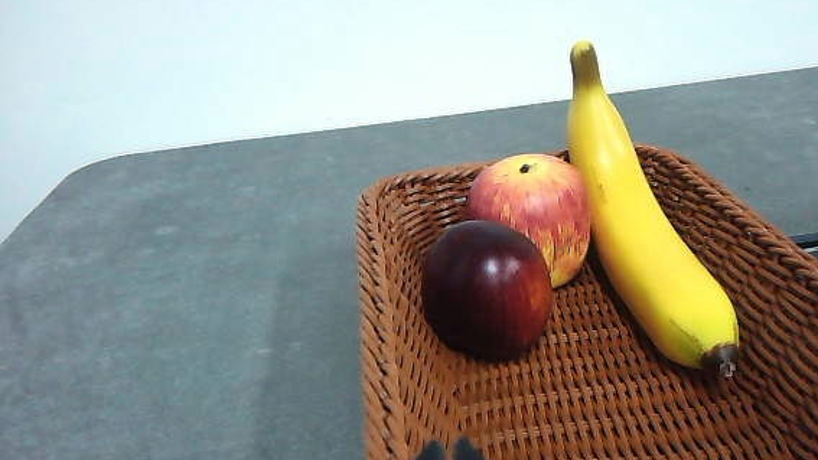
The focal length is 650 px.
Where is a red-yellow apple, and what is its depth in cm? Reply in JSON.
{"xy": [533, 193], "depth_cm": 33.8}
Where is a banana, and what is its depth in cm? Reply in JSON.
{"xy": [671, 293], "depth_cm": 29.9}
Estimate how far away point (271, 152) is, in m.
0.653
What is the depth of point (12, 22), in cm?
59.6
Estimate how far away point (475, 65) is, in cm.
68.7
